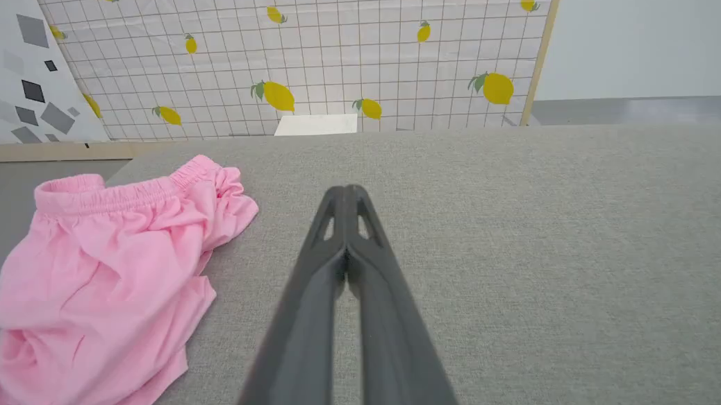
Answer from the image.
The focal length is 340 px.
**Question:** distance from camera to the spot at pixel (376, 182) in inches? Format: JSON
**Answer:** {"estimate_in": 13.9}

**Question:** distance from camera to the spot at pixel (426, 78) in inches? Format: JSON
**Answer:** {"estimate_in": 34.4}

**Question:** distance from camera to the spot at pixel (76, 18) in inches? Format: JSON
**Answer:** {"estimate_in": 29.3}

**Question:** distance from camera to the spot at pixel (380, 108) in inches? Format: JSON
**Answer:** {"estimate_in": 36.7}

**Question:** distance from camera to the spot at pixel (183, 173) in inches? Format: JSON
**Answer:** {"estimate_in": 12.2}

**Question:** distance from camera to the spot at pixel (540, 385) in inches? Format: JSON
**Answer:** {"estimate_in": 8.3}

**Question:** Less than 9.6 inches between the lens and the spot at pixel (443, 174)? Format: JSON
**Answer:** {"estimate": false}

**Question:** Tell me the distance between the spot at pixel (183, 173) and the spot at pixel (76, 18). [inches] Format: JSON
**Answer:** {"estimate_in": 32.6}

